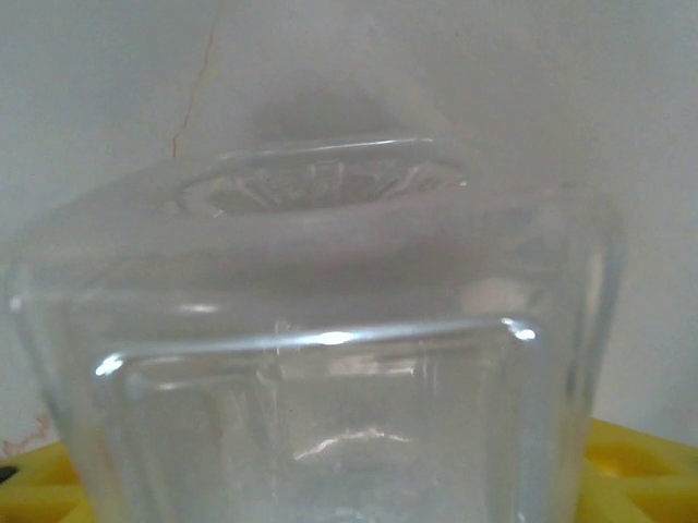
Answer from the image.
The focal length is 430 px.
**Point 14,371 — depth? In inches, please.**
3.9in

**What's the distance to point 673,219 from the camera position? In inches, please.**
3.9in

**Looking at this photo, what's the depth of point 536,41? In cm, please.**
8.8cm

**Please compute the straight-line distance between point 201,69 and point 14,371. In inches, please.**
3.2in

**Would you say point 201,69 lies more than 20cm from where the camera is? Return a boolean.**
false

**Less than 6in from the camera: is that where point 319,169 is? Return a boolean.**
true

